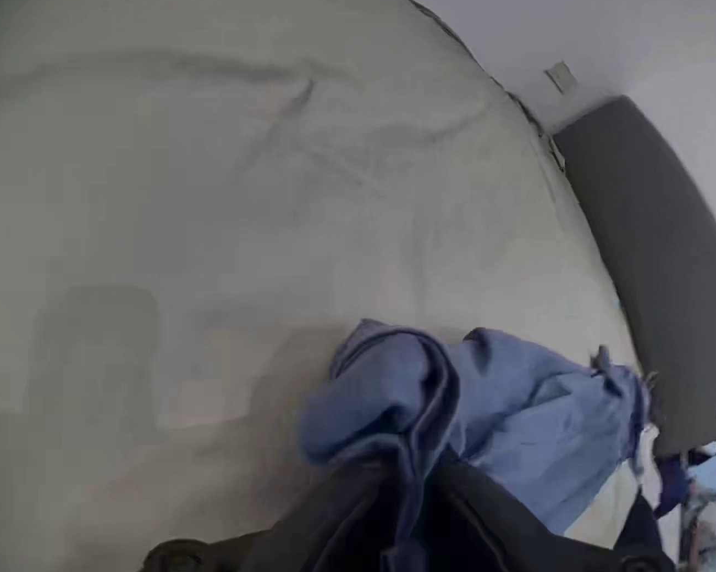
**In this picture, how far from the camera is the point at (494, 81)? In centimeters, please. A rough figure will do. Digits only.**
103

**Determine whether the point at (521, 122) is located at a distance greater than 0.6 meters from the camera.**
yes

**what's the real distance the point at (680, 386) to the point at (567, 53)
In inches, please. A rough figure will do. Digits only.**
53

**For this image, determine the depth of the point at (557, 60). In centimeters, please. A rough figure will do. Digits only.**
88

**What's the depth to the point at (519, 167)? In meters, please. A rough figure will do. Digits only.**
0.51

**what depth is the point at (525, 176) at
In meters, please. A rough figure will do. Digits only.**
0.51

